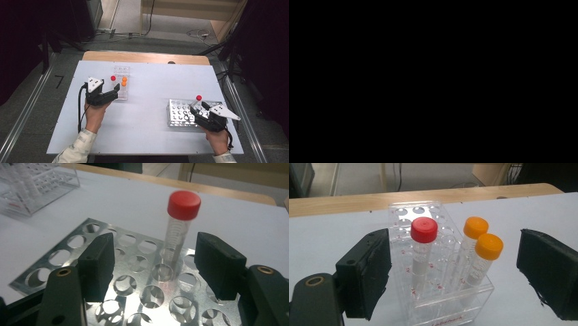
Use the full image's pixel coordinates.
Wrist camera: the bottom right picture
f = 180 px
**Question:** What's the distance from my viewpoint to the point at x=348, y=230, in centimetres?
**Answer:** Close to 31.0 centimetres.

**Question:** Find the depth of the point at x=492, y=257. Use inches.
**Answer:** That's 5.6 inches.

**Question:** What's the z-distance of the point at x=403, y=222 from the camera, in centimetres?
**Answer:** Looks like 23.1 centimetres.

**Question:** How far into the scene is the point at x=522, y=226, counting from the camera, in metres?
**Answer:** Looks like 0.377 metres.

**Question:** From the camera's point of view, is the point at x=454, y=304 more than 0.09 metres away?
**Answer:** yes

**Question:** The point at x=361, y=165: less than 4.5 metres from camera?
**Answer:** yes

